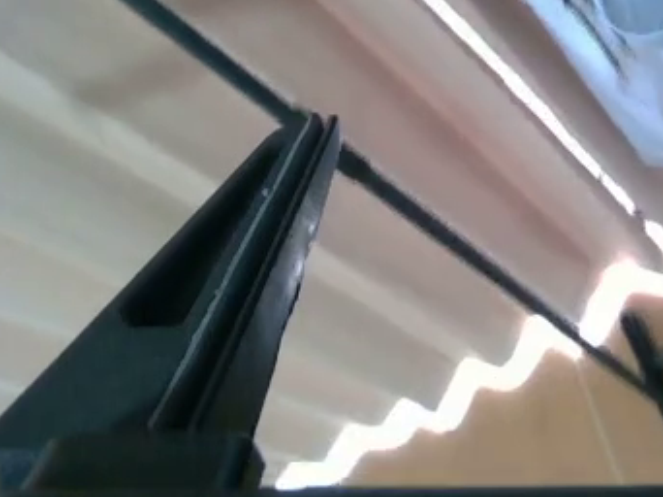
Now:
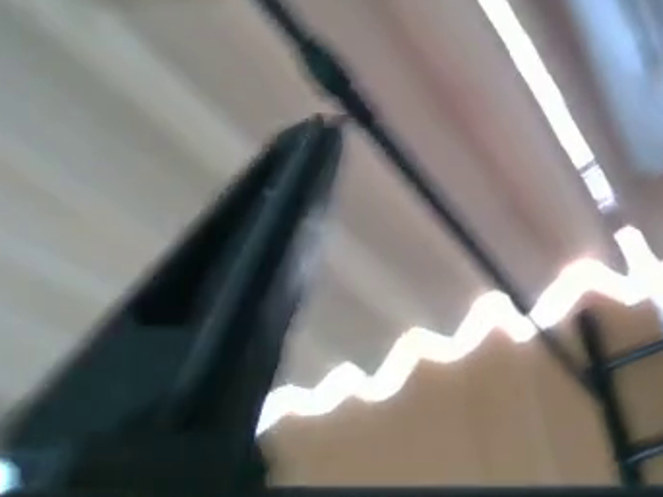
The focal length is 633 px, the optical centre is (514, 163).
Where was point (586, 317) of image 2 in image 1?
[633, 319]
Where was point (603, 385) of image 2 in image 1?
[660, 379]
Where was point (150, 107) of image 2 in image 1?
[173, 196]
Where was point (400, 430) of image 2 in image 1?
[472, 460]
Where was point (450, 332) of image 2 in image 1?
[503, 360]
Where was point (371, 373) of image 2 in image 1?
[433, 406]
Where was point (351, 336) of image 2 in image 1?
[408, 375]
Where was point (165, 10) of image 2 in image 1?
[168, 105]
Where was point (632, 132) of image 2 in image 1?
[633, 130]
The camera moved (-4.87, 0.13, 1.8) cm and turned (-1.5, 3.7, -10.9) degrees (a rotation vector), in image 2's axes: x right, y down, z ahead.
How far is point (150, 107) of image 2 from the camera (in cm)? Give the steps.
In image 1: (173, 196)
Lens distortion: small
Without the rotation = (173, 196) rotated by (1.5, -3.7, 10.9) degrees = (120, 109)
Parallax in x = 120 − 150 = -30 px
Pixels from centre = 120 − 514 = -394 px
Depth = (focal length × move right − pixels from centre × move ahead) ÷ parallax = (633 × (-4.87) − (-394) × 1.8) ÷ (-30) = (-3082.71 − (-709.2)) ÷ (-30) = -2373.51 ÷ (-30) = 79.1 cm
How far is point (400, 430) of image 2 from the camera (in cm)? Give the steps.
In image 1: (472, 460)
Lens distortion: small
Without the rotation = (472, 460) rotated by (1.5, -3.7, 10.9) degrees = (378, 426)
Parallax in x = 378 − 400 = -22 px
Pixels from centre = 378 − 514 = -136 px
Depth = (focal length × move right − pixels from centre × move ahead) ÷ parallax = (633 × (-4.87) − (-136) × 1.8) ÷ (-22) = (-3082.71 − (-244.8)) ÷ (-22) = -2837.91 ÷ (-22) = 129.0 cm
